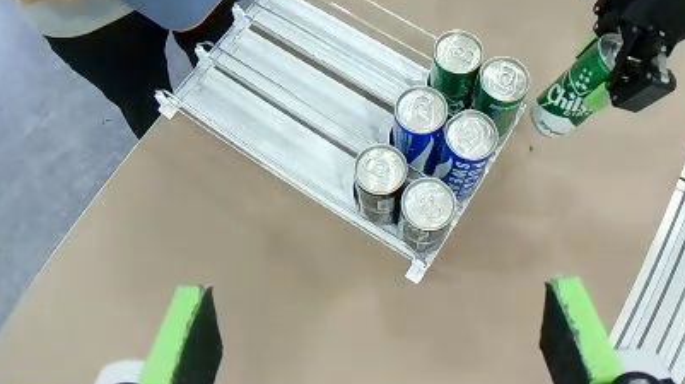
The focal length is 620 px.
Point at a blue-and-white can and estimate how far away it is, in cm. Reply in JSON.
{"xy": [468, 149], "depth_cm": 57.4}
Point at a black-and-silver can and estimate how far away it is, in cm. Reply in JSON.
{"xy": [381, 174], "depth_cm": 58.1}
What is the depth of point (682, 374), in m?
0.72
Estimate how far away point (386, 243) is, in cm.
67.5
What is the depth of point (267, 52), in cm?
77.4
